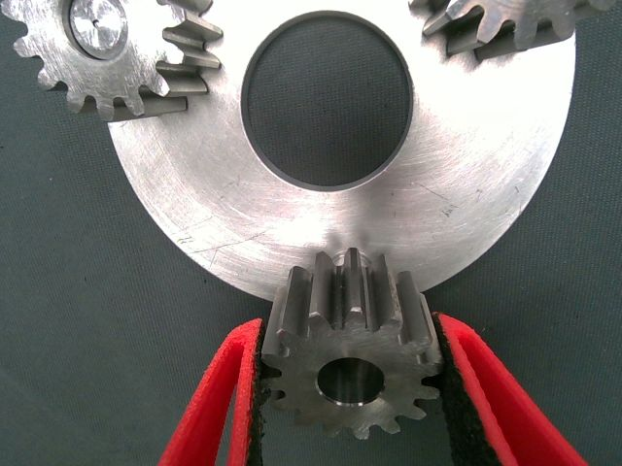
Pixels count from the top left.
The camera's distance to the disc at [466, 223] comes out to 4.5 inches.
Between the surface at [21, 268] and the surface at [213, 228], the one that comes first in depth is the surface at [213, 228].
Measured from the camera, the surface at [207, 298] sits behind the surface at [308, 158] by 0.9 inches.
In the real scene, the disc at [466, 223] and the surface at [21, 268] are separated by 6.5 inches, point to point.
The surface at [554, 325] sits 5.3 inches from the camera.
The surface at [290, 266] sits 5.0 inches from the camera.
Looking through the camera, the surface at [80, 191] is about 5.2 inches away.
